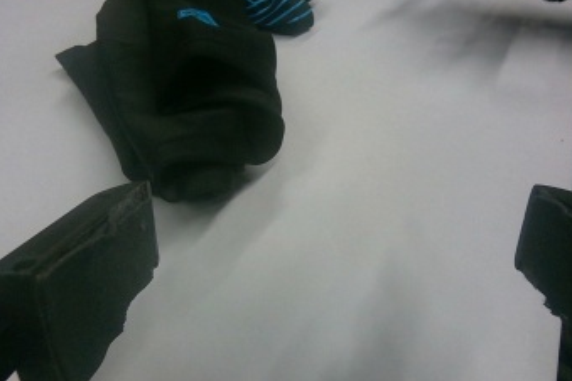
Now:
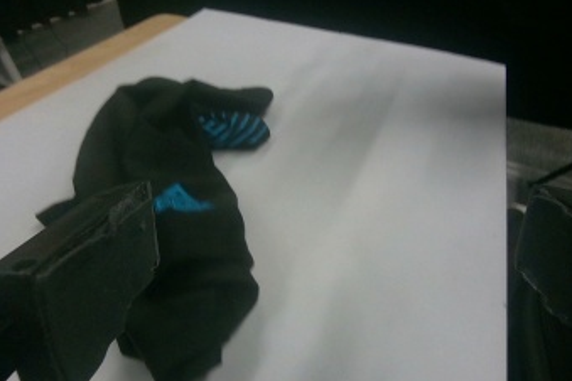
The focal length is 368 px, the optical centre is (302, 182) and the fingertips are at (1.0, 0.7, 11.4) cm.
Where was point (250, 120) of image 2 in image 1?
out of view
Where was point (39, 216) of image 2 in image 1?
[59, 56]
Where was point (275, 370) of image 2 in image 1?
[292, 224]
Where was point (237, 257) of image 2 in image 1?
[265, 87]
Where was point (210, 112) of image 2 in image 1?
out of view
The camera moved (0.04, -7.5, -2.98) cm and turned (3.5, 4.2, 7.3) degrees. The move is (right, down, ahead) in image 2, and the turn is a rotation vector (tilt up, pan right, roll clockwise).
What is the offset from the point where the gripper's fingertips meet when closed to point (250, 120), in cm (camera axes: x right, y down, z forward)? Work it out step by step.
In image 1: out of view, so can't triangulate
Estimated depth ≈ 35.1 cm
Right of the camera = (x - centre x) × depth / focal length = (250 - 302) × 35.1 / 368 = -5.0 cm
Down from the camera = (y - centre y) × depth / focal length = (120 - 182) × 35.1 / 368 = -5.9 cm
From the fingertips = (right, down, depth) - fingertips = (-5.0, -5.9, 35.1) - (1.0, 0.7, 11.4) = (-6.0, -6.6, 23.7) cm
Would closing now pinch that exact spot? no
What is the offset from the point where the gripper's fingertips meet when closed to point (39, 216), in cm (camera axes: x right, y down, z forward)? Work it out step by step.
In image 1: (59, 56)
Lens distortion: small
Corrected for the turn = (59, 56) rotated by (-3.5, -4.2, -7.3) degrees = (9, 109)
Parallax in y = 109 - 216 = -107 px
Pixels from centre = 109 - 182 = -73 px
Depth = (focal length × move down - pixels from centre × move ahead) / parallax = (368 × (-7.5) - (-73) × (-2.98)) / (-107) = (-2760 - 217.54) / (-107) = -2977.54 / (-107) = 27.8 cm
Right of the camera ≈ -20.1 cm
Down from the camera ≈ 2.6 cm
From the fingertips = (right, down, depth) - fingertips = (-20.1, 2.6, 27.8) - (1.0, 0.7, 11.4) = (-21.1, 1.9, 16.4) cm
Would closing now pinch that exact spot? no
